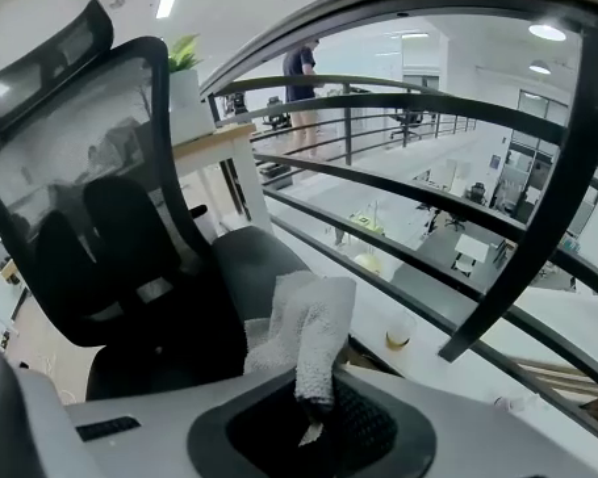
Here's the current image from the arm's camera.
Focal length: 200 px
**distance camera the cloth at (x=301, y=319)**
~10.8 cm.

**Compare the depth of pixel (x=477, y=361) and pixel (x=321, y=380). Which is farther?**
Pixel (x=477, y=361).

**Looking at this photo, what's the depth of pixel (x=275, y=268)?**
~20.9 cm.

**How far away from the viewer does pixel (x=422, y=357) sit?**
~49.7 cm.

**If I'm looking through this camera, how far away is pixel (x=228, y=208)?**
~166.9 cm.

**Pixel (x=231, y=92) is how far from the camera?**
~104.4 cm.

